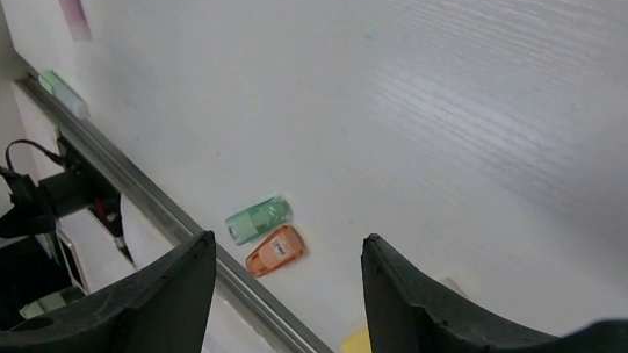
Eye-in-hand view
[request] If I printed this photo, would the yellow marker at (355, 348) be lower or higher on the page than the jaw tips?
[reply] Lower
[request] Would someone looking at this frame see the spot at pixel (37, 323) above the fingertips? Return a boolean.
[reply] False
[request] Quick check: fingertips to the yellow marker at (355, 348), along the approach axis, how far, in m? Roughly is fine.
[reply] 0.04 metres
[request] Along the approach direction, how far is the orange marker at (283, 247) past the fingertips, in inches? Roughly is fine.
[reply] 4 inches
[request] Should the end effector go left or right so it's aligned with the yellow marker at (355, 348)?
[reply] Right
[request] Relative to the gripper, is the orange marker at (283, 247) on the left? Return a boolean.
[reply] True
